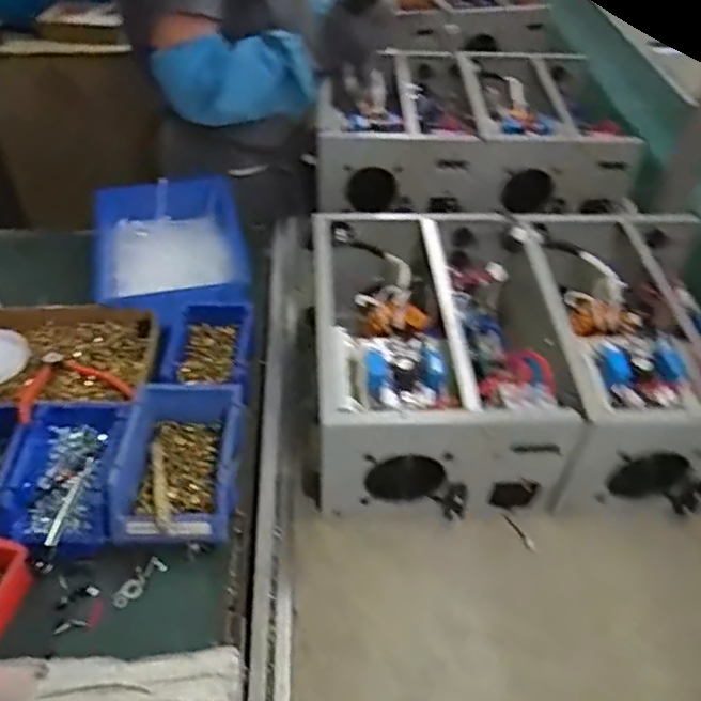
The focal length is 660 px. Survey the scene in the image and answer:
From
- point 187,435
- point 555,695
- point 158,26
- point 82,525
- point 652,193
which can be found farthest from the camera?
point 652,193

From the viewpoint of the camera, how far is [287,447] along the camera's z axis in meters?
0.86

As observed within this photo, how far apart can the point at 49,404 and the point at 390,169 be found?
0.63 meters

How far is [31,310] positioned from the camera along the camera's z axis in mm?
887

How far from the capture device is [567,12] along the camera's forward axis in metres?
2.03

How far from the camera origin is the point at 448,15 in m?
1.52

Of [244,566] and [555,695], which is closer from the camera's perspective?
[555,695]

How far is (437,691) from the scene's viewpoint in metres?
0.63

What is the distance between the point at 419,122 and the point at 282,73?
0.25 m

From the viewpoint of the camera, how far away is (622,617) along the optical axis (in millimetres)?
706

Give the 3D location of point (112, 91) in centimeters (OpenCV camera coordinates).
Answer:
(-60.5, -65.9, 167.0)

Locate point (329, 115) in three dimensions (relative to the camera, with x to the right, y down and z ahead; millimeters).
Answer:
(-35, -399, 1118)

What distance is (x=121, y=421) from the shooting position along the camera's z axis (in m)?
0.74

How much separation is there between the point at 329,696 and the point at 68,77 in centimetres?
161.0

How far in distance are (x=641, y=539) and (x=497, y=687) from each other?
10.05 inches

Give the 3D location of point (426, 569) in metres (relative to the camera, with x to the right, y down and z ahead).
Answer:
(0.083, 0.236, 0.710)

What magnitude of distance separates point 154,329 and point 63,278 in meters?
0.38

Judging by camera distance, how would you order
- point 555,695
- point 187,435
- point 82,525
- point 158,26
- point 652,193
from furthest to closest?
point 652,193 > point 158,26 > point 187,435 > point 82,525 > point 555,695

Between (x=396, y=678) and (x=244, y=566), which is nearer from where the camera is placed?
(x=396, y=678)

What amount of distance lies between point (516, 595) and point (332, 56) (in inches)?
34.90

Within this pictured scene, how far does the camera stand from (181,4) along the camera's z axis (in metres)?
0.90

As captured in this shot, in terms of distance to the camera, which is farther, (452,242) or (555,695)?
(452,242)

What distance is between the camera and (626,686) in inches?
25.83
